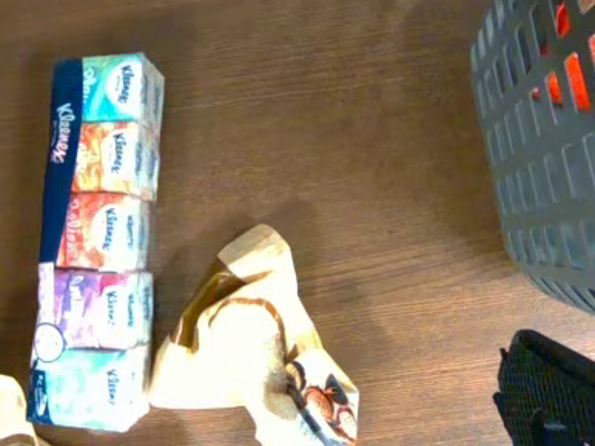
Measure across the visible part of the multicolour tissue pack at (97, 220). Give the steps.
Real size ≈ 26.1 cm
Edges: (86, 426), (106, 58)
Apparent size = sqrt((106 - 86)^2 + (426 - 58)^2) = 369 px
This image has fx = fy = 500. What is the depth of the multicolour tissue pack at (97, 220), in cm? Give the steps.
Distance = focal length * real size / apparent size = 500 * 26.1 / 369 = 35.4 cm
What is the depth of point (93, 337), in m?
0.34
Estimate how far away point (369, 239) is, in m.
0.40
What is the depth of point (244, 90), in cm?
42.6
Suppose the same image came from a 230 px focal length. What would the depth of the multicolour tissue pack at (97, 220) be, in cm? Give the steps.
Distance = focal length * real size / apparent size = 230 * 26.1 / 369 = 16.3 cm
